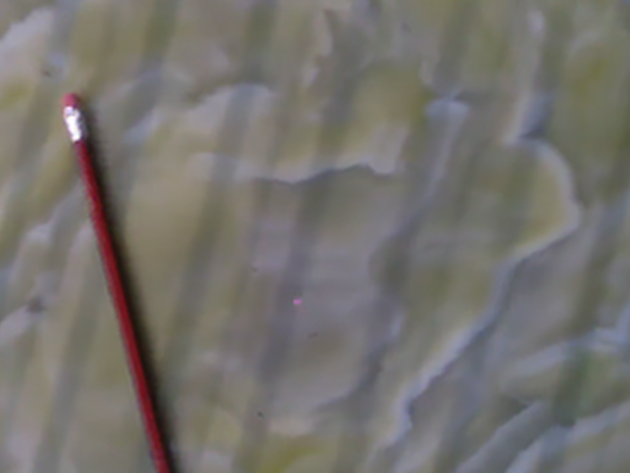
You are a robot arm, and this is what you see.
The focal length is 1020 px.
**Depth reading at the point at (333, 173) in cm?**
around 42.5 centimetres

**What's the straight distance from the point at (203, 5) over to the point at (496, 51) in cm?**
around 12.2 centimetres

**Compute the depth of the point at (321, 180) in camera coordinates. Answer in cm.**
around 42.4 centimetres

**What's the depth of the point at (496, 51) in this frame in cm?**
around 43.2 centimetres

